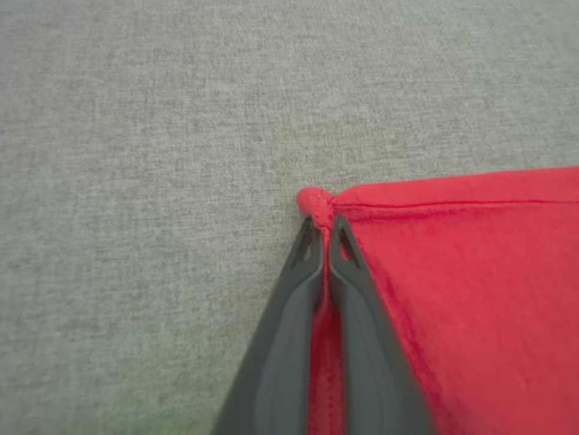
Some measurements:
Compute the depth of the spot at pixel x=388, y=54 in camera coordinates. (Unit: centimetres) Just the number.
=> 12.1
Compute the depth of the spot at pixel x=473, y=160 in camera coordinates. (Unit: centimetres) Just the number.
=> 10.5
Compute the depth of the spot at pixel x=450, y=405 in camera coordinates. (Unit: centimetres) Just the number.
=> 8.0
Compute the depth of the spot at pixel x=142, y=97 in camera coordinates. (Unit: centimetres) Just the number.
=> 11.0
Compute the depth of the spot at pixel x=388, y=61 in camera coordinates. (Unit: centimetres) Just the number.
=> 12.0
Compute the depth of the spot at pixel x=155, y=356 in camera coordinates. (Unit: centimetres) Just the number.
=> 8.4
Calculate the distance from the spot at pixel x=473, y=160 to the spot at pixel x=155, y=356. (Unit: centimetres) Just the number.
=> 12.3
